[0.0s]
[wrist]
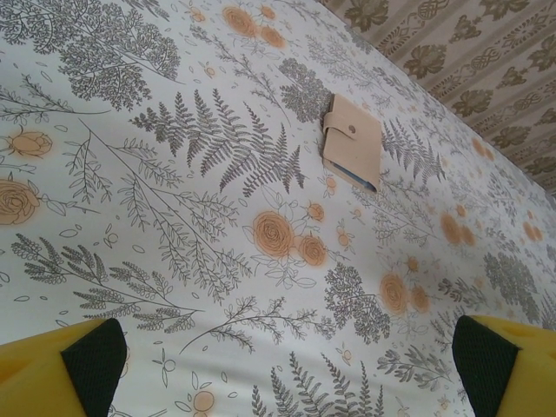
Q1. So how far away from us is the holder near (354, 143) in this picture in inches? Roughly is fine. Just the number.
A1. 15

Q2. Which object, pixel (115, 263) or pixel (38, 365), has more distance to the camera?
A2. pixel (115, 263)

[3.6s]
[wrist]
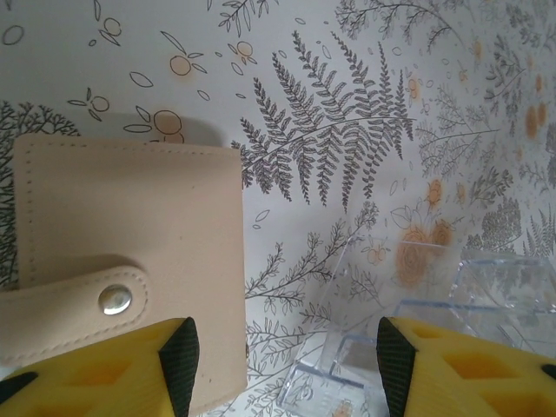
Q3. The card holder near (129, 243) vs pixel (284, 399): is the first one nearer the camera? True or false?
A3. true

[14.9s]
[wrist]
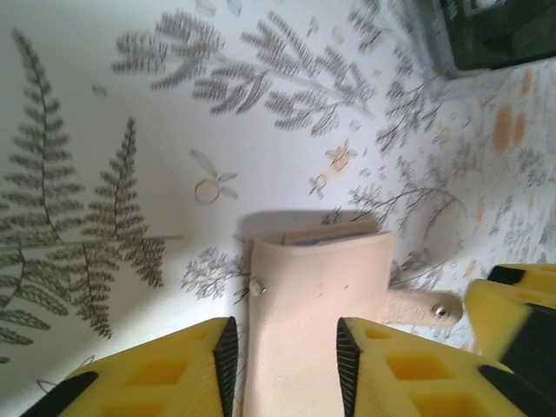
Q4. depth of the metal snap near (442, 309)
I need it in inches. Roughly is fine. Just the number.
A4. 7

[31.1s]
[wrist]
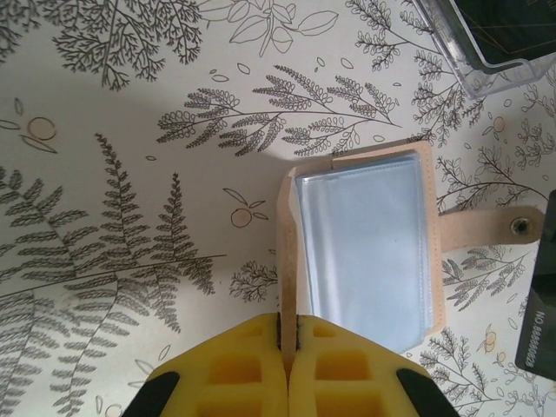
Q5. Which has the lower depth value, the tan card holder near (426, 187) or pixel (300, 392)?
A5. pixel (300, 392)

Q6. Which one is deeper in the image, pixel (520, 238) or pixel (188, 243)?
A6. pixel (520, 238)

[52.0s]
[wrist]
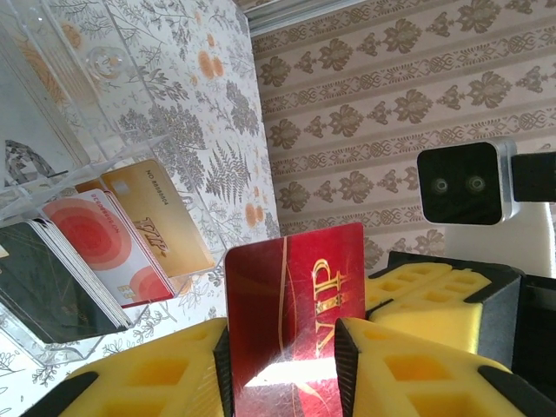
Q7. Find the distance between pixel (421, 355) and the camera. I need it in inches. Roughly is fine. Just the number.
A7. 3

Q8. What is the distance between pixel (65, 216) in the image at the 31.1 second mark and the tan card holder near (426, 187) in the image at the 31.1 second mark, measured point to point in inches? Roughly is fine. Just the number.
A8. 6

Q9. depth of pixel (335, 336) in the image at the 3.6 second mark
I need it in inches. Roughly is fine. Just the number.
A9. 8

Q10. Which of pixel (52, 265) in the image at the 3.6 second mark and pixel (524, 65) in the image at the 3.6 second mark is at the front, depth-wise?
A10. pixel (52, 265) in the image at the 3.6 second mark

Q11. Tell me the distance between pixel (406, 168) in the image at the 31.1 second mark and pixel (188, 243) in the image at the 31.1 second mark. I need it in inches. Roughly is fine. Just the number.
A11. 4

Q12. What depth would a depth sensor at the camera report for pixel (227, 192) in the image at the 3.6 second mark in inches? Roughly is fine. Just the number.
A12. 5

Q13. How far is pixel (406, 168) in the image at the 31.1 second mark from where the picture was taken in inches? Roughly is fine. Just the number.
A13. 7

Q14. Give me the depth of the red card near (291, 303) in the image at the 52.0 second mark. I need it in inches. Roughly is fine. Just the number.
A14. 4

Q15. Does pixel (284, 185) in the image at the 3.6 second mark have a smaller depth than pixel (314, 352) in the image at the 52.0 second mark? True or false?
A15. false

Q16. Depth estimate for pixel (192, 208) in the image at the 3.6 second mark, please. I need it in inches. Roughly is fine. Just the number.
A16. 5

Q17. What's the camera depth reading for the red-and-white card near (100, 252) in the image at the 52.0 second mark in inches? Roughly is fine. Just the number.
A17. 8

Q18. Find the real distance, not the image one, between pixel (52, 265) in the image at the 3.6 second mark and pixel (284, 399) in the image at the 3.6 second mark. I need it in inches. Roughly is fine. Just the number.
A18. 5

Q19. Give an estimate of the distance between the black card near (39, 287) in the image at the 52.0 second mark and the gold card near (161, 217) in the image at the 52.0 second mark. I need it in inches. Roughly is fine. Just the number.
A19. 3

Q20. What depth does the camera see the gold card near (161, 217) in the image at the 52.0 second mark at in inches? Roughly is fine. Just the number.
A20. 9

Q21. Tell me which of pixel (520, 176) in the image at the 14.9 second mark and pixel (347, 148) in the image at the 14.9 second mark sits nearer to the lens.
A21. pixel (347, 148) in the image at the 14.9 second mark

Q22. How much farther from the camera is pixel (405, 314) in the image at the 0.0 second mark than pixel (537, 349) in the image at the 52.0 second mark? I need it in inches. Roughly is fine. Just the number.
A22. 8

